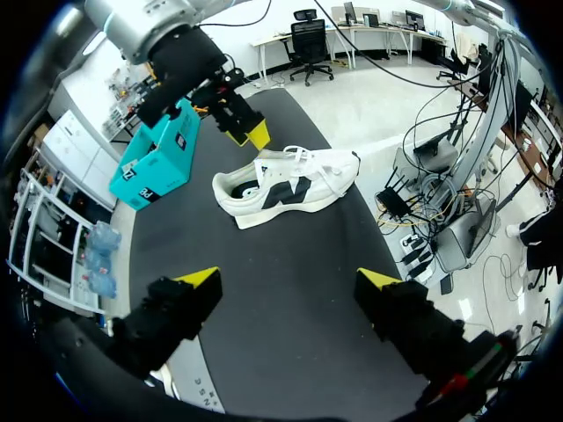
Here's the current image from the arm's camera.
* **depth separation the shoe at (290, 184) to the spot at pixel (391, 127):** 110 centimetres.
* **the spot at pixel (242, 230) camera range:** 38 centimetres.
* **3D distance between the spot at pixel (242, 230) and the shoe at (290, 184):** 15 centimetres.
